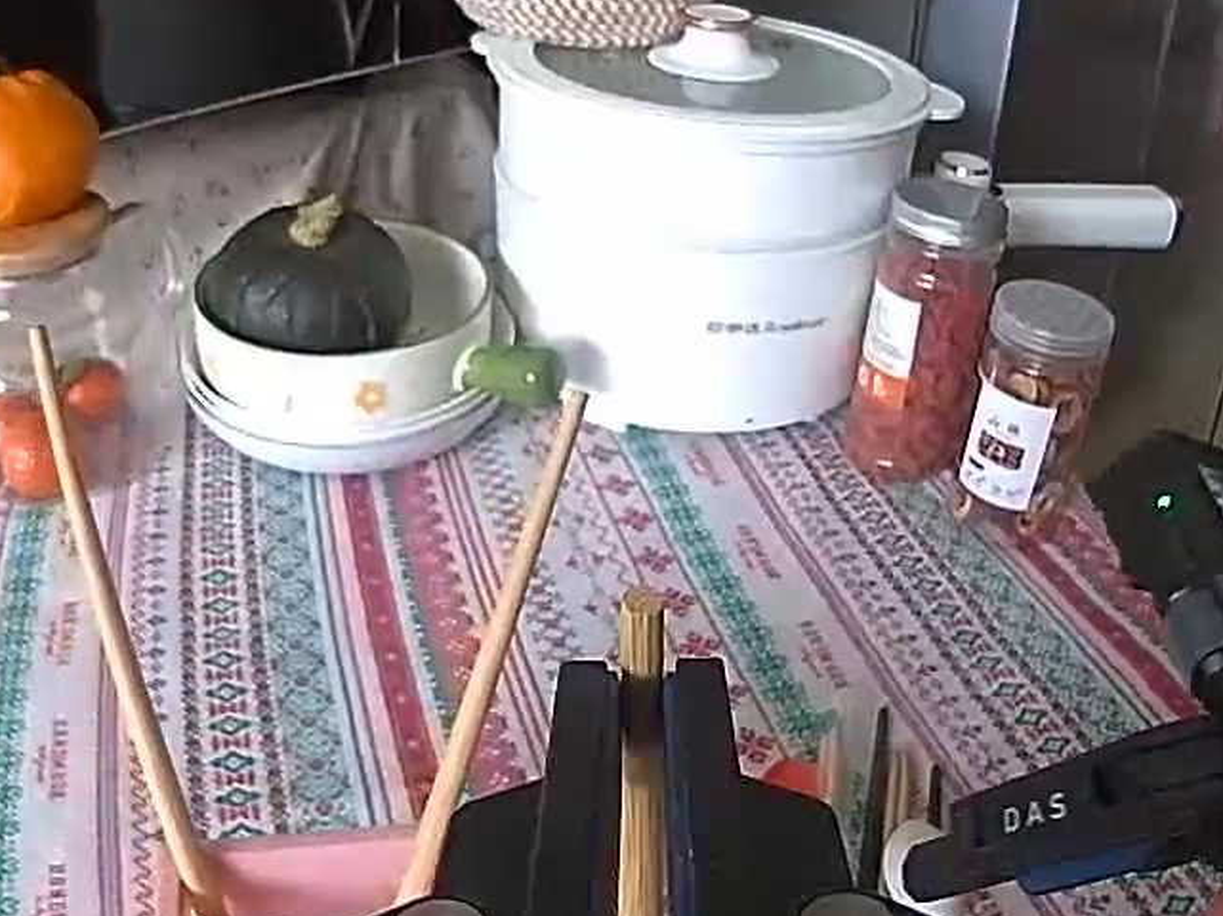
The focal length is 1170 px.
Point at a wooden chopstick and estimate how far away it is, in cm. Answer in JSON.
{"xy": [207, 888], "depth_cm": 25.3}
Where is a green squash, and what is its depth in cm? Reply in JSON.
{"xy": [313, 275], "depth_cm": 54.2}
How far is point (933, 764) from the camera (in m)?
0.44
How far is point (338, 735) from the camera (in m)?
0.43
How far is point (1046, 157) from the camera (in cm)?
89.4
